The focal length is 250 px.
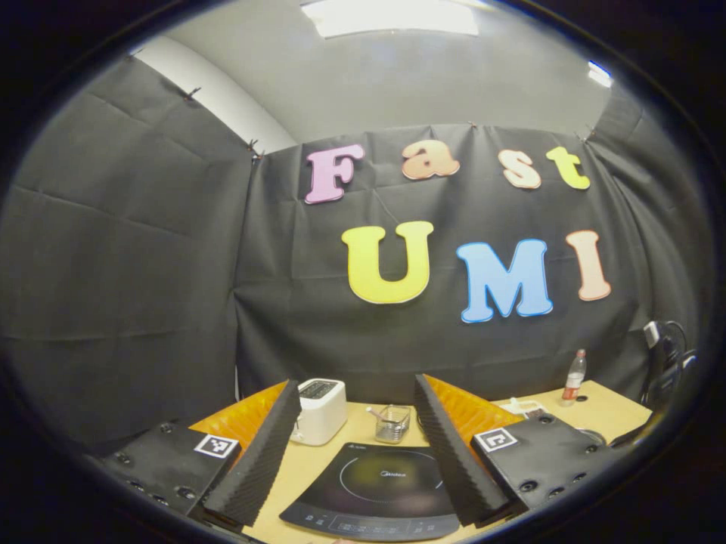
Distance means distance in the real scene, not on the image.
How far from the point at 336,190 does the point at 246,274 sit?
609 millimetres

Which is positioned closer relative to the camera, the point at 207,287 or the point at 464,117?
the point at 207,287

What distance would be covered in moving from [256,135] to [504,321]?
2685 millimetres

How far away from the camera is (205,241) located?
0.860 m

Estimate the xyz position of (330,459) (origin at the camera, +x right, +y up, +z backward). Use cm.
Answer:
(-7.7, -57.2, -45.8)

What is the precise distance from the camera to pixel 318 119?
7.656 ft

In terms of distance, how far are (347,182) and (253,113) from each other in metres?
2.005

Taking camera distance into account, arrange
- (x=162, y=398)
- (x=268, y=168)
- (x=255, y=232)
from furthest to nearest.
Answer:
1. (x=268, y=168)
2. (x=255, y=232)
3. (x=162, y=398)

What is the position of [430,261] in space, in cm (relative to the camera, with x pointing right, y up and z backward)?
(25.8, 4.8, -89.4)

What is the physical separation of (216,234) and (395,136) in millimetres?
1057

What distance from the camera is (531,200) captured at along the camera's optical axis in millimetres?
826

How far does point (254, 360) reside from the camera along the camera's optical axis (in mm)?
935

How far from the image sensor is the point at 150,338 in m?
0.539

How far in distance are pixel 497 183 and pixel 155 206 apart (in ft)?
4.584

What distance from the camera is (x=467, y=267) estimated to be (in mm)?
854

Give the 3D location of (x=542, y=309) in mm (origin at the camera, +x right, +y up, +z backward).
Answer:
(694, -157, -730)

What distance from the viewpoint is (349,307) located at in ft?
3.021

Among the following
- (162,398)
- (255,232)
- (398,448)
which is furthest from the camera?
(255,232)

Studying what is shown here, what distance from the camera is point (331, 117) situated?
2.308m

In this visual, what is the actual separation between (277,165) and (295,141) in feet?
6.618

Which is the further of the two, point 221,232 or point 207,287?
point 221,232

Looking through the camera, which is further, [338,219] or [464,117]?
[464,117]

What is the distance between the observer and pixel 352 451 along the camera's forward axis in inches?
17.22
